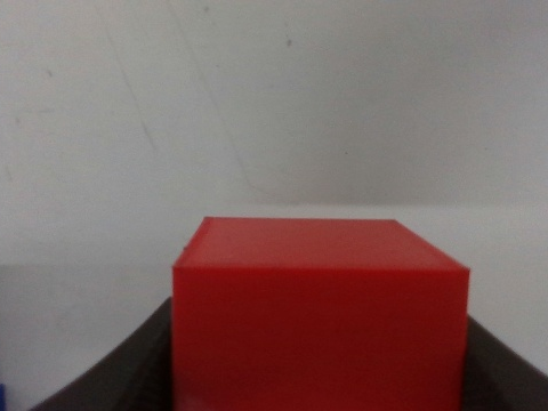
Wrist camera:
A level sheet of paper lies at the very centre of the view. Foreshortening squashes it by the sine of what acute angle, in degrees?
81°

